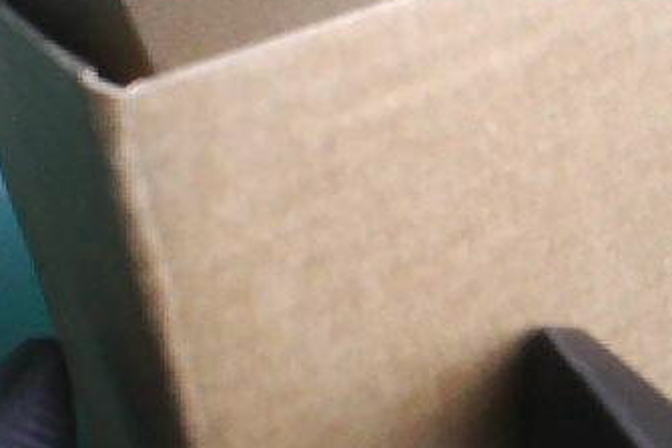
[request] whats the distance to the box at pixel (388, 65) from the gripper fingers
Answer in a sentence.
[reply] The gap from the gripper tips to the box at pixel (388, 65) is around 1.8 in.
